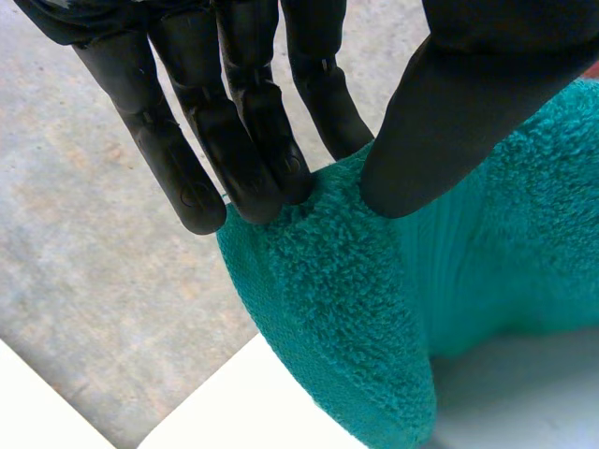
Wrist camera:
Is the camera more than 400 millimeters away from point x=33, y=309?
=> yes
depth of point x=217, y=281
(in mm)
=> 673 millimeters
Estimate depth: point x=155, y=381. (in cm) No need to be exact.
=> 64 centimeters
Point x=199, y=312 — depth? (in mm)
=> 664 millimeters
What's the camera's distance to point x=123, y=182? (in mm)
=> 629 millimeters
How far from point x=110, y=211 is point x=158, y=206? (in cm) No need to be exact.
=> 8 centimeters
